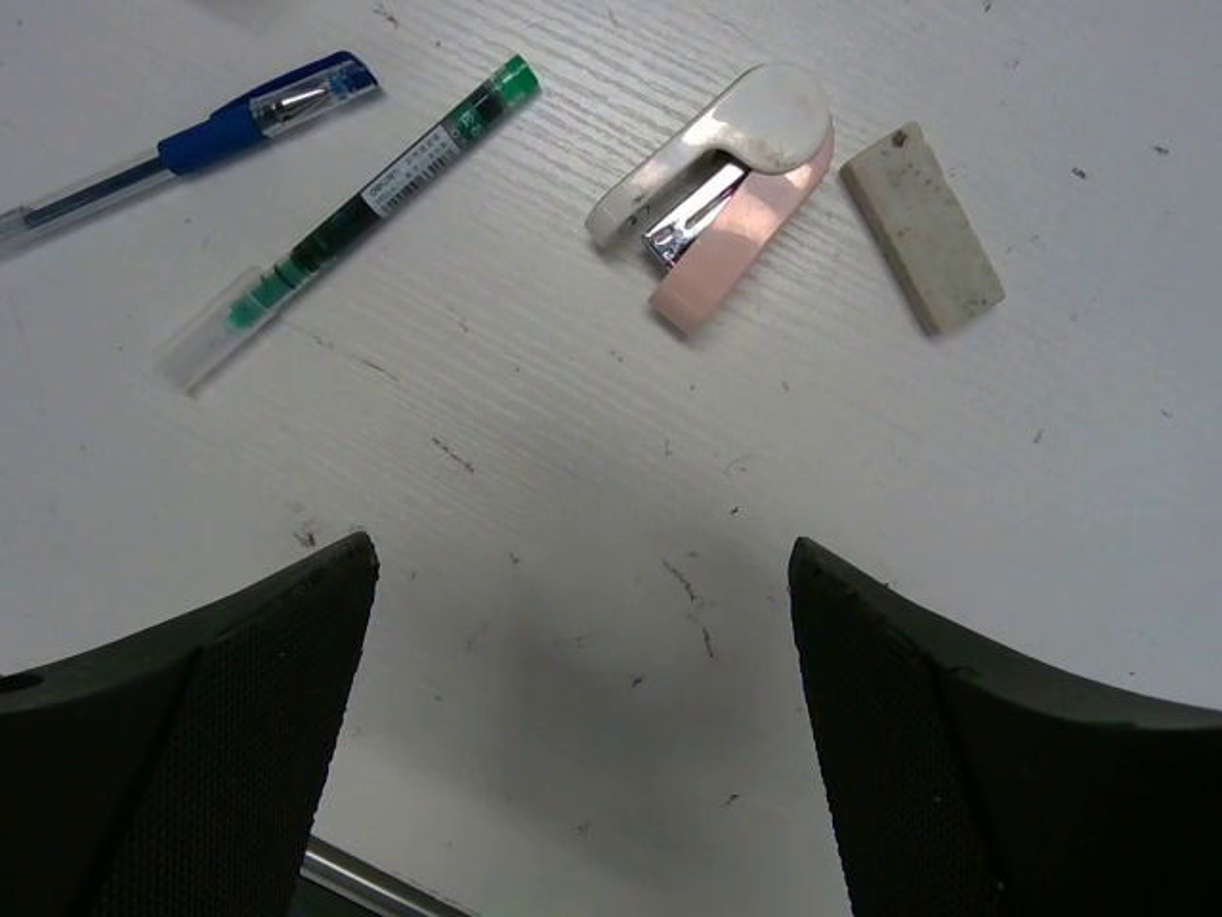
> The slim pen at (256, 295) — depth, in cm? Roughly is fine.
22 cm
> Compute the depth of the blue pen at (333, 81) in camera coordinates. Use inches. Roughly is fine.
8 in
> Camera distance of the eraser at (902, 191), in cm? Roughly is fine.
20 cm
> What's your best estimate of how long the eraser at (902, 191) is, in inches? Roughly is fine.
2 in
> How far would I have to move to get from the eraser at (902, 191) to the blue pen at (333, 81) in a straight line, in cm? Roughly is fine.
16 cm
